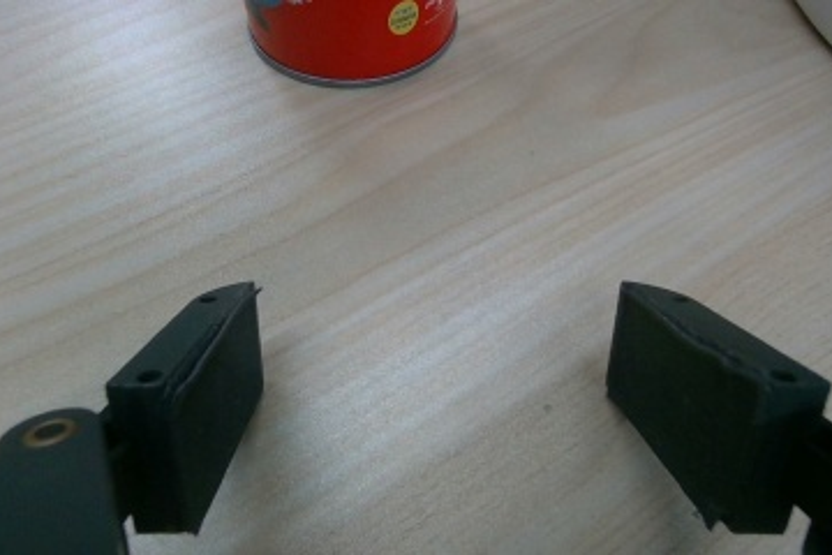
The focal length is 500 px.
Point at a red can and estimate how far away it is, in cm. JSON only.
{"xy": [343, 42], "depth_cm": 13.8}
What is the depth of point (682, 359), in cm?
7.3
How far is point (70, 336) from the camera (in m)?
0.112
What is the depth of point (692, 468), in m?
0.073
